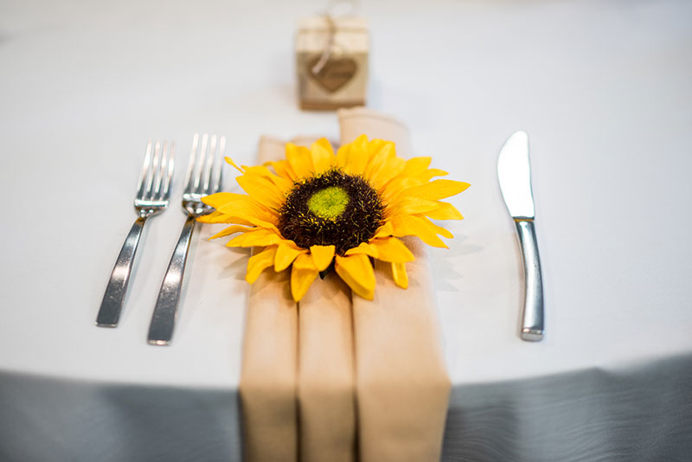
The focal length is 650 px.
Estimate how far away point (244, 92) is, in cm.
64.0
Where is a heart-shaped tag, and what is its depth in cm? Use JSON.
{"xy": [332, 73], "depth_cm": 59.7}
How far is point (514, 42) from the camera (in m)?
0.710
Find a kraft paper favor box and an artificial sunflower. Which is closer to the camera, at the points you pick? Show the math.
Kraft paper favor box: at (331, 62), depth ~ 58.9 cm
Artificial sunflower: at (336, 213), depth ~ 42.2 cm
Compare the depths: 42.2 < 58.9
Closer: artificial sunflower
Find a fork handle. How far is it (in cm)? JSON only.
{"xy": [171, 289], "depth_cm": 42.5}
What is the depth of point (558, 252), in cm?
46.8
